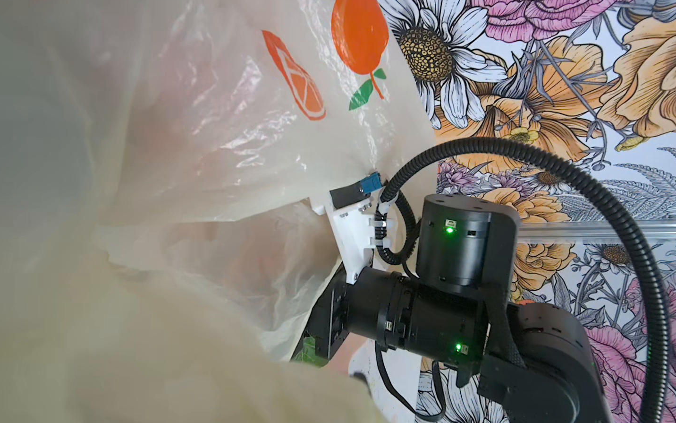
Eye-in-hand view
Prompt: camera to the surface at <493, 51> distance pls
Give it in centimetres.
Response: 49.0 cm

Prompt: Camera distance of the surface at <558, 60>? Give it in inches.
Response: 18.7 in

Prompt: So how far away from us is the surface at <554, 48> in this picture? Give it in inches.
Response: 18.2 in

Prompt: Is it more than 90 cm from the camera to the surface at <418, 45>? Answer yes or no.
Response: no

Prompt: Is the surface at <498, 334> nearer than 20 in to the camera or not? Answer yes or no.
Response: yes

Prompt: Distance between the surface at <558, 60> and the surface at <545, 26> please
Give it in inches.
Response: 2.5 in

